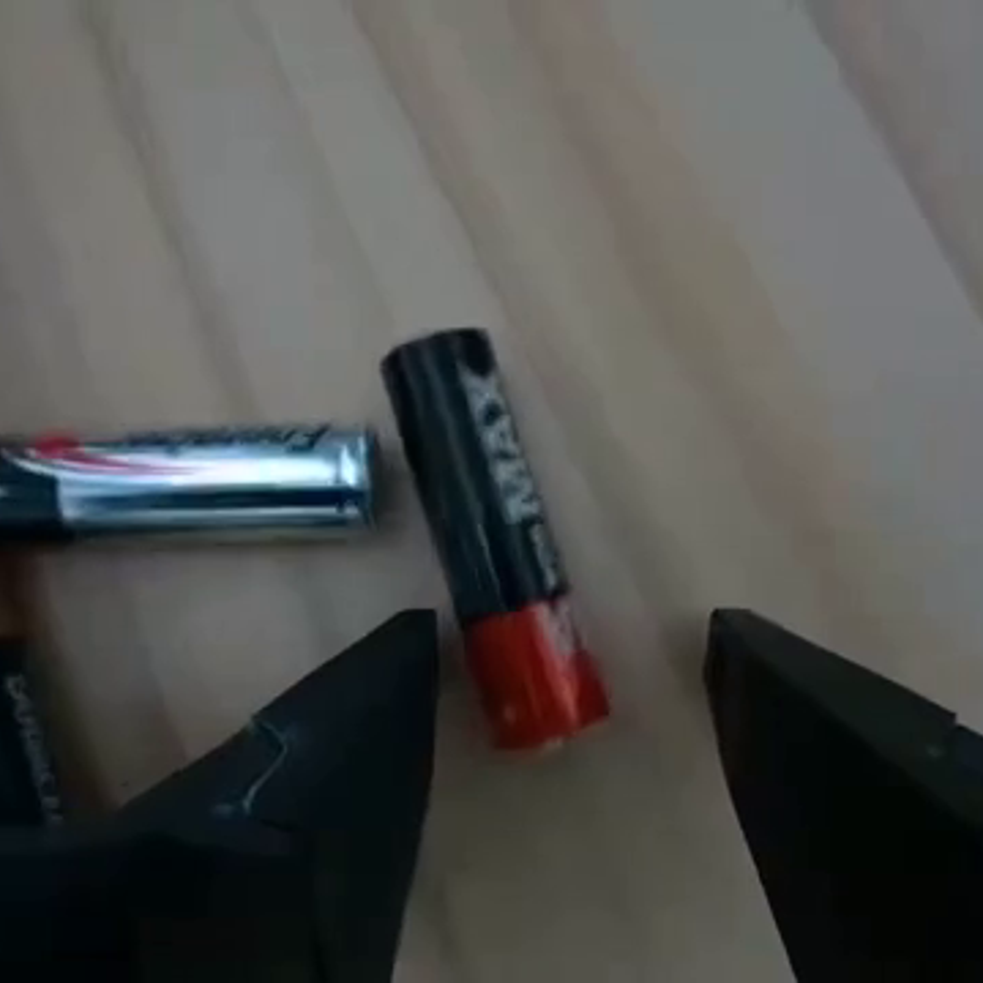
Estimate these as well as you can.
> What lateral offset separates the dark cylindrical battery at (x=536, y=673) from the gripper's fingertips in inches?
left 0.2 in
